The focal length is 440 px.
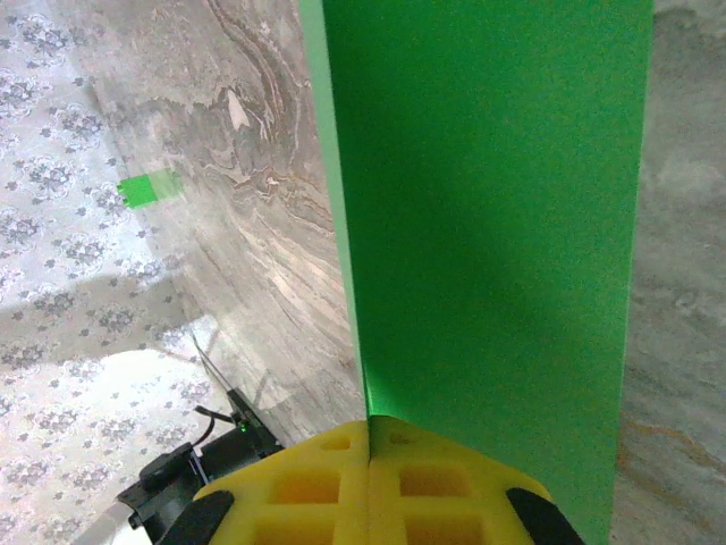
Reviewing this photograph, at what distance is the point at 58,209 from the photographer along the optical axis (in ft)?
2.082

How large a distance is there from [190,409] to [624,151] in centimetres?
83.9

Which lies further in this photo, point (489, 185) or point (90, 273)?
point (90, 273)

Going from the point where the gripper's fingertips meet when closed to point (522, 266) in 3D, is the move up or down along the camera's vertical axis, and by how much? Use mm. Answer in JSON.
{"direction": "up", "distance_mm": 37}

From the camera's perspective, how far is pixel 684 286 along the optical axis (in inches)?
2.81

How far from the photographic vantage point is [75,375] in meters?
0.678

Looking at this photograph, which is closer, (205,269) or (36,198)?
(205,269)

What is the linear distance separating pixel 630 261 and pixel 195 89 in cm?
23.6

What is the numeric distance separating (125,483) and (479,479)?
864 millimetres

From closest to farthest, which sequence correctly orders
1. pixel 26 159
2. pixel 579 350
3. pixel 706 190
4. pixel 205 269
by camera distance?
pixel 706 190 → pixel 579 350 → pixel 205 269 → pixel 26 159

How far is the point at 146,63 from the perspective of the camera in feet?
1.010

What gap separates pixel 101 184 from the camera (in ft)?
2.170

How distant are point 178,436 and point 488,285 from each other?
2.731 ft

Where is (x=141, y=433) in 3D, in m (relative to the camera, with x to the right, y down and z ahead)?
(-0.379, 0.271, 0.745)

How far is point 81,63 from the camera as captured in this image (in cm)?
62.3

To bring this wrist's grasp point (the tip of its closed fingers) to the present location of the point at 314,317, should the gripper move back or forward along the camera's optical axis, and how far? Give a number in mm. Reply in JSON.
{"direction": "forward", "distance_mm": 127}

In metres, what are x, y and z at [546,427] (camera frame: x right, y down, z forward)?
(0.041, 0.035, 0.099)

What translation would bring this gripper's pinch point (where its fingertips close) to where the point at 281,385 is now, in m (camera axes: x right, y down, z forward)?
(-0.064, 0.050, 0.245)

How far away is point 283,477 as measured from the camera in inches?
2.78

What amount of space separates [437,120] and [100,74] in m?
0.571

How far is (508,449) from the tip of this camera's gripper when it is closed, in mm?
36

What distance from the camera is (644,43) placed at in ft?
0.207

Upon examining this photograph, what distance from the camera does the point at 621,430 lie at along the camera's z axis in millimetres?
93

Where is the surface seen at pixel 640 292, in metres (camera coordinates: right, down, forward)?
(0.049, 0.003, 0.078)

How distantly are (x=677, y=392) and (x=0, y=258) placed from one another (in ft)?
2.529

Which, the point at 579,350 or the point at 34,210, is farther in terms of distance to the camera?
the point at 34,210

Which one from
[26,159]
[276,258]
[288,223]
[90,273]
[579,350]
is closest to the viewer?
[579,350]
